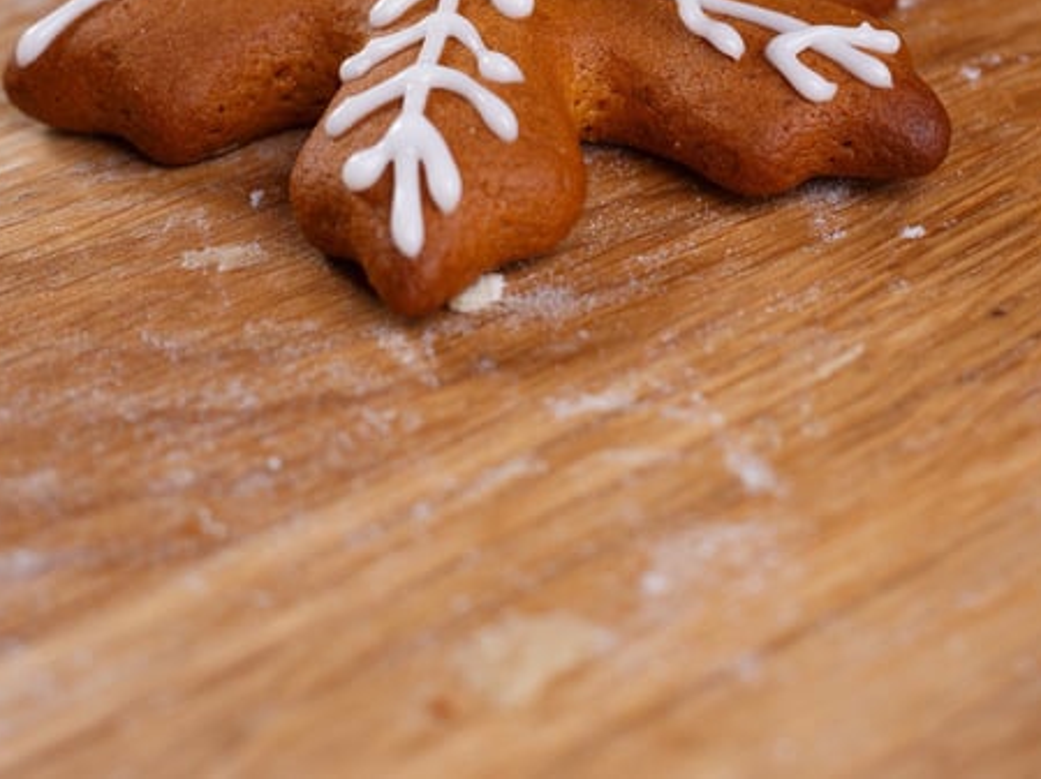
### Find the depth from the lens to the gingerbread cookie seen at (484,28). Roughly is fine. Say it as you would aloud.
Thirty-six centimetres.

